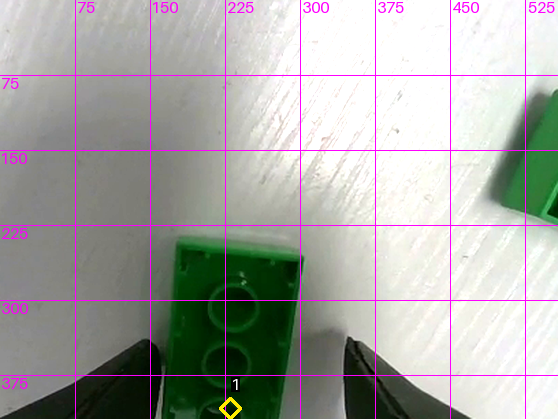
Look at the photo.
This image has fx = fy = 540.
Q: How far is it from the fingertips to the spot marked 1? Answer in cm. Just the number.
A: 1.7
